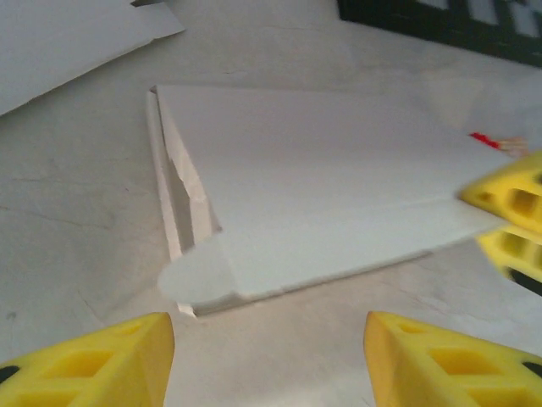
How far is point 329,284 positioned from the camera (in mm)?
250

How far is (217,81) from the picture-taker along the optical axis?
246 millimetres

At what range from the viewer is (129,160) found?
20.8 centimetres

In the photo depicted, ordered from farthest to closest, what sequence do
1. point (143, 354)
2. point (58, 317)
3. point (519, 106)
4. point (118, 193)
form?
point (519, 106) → point (118, 193) → point (58, 317) → point (143, 354)

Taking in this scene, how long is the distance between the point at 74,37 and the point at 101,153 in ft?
0.225

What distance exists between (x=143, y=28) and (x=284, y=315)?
214mm

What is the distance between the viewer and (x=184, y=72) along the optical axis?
23.6cm

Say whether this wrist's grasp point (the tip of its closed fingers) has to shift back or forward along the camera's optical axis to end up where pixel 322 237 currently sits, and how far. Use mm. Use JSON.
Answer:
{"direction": "forward", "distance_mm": 18}

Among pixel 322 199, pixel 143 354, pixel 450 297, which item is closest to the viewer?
pixel 143 354

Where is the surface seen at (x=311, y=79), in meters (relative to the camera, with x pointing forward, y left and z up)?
(0.284, -0.038, 0.107)

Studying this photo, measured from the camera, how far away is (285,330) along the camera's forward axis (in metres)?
0.228

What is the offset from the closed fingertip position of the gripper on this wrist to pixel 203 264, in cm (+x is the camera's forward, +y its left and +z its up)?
(0.7, 2.0, 1.7)

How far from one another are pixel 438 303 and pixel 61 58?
1.100 ft

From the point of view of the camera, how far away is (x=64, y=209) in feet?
0.618

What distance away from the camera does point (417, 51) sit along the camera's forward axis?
1.158ft

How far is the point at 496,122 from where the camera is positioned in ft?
1.274

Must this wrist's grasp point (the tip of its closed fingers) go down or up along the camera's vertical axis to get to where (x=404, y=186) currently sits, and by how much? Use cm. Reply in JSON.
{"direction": "up", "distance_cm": 4.3}

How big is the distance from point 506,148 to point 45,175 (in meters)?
0.427

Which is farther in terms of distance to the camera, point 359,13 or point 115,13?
point 359,13

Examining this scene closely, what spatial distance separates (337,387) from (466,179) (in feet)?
0.545

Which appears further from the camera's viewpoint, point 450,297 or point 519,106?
point 519,106

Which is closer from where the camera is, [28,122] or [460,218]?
[460,218]

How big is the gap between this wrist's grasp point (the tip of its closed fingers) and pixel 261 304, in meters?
0.136

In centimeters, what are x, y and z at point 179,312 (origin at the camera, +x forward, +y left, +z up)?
(20.3, 5.3, -6.6)

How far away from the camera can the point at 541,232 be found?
125 mm

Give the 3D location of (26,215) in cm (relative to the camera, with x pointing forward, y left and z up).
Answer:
(18.0, 13.1, -0.6)

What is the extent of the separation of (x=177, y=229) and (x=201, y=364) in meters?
0.084
